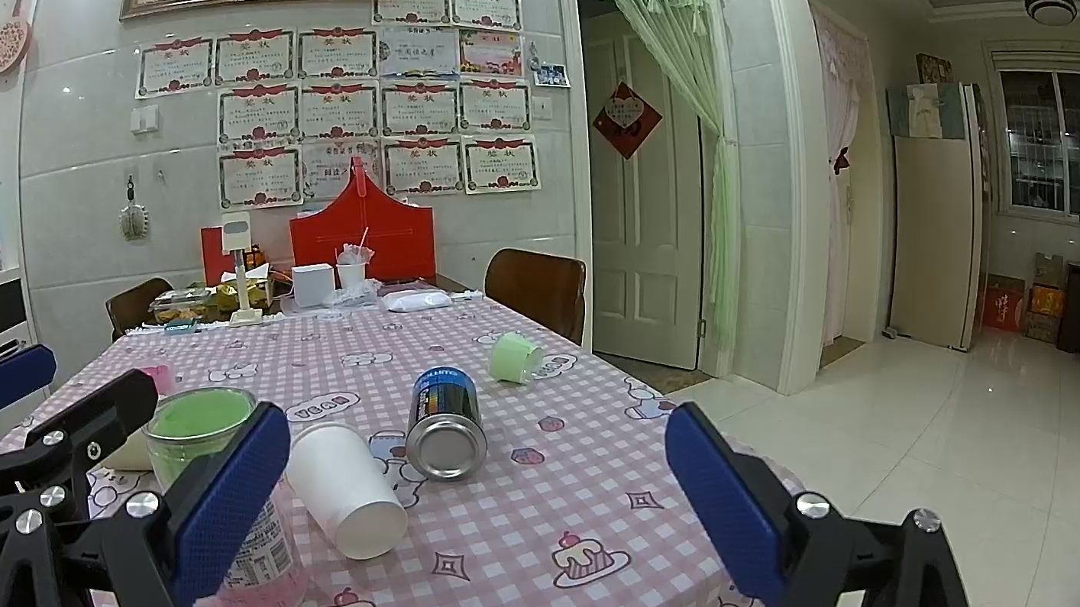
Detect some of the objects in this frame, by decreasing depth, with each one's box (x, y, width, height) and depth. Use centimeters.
- red diamond door decoration: [593, 82, 68, 78]; 238.8 cm
- red gift box: [289, 156, 146, 125]; 133.2 cm
- red gift box: [200, 226, 35, 60]; 120.6 cm
- white paper cup: [337, 262, 30, 27]; 111.8 cm
- white tissue box: [292, 263, 43, 45]; 107.9 cm
- brown chair: [484, 249, 102, 95]; 105.0 cm
- brown chair: [105, 277, 67, 64]; 88.5 cm
- light green cup: [489, 332, 55, 52]; 54.8 cm
- black metal can: [406, 366, 81, 115]; 35.4 cm
- white paper cup: [286, 423, 122, 137]; 28.8 cm
- light green cup: [143, 388, 113, 103]; 22.0 cm

